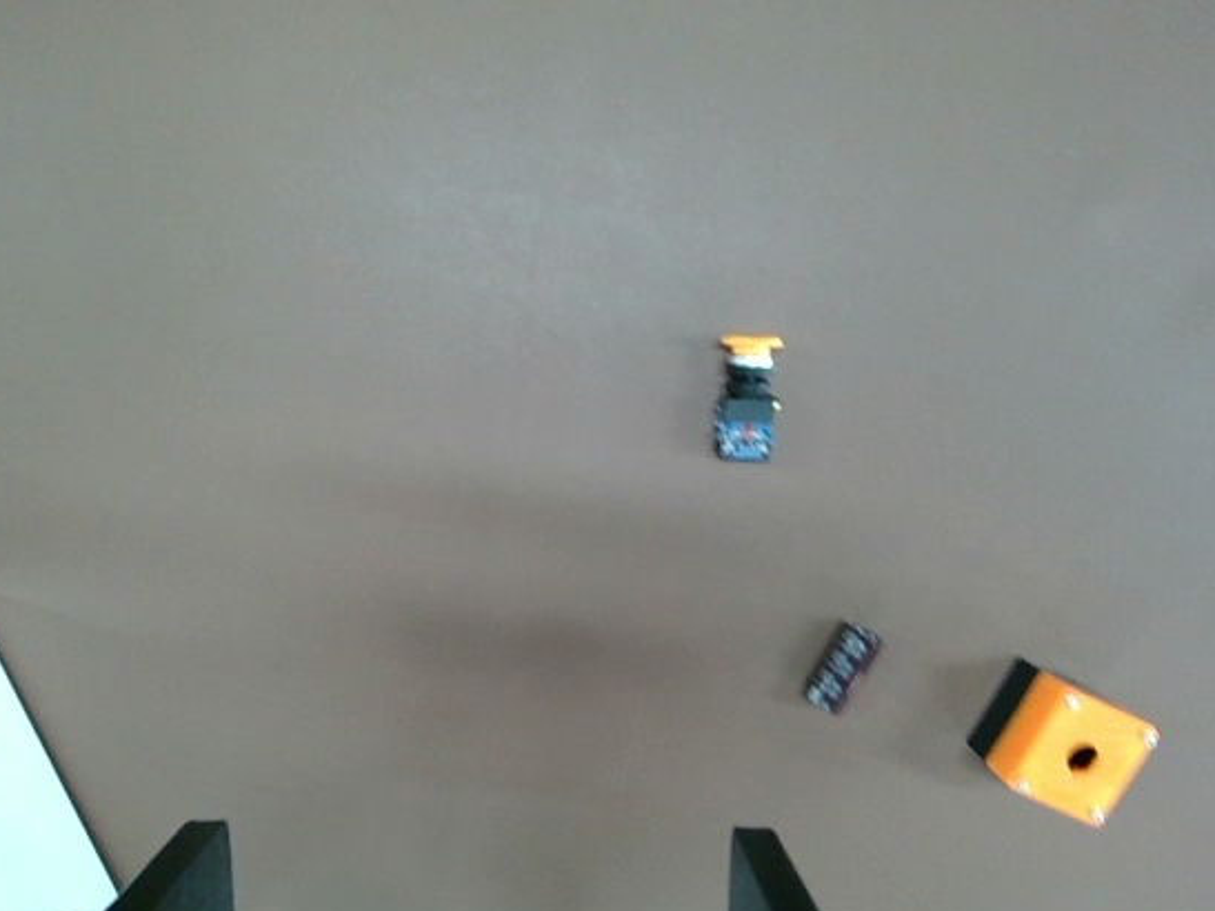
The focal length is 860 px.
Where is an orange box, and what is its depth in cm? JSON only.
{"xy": [1056, 743], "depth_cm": 56.8}
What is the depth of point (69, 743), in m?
0.647
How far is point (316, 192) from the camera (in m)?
0.555
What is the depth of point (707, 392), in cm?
57.9
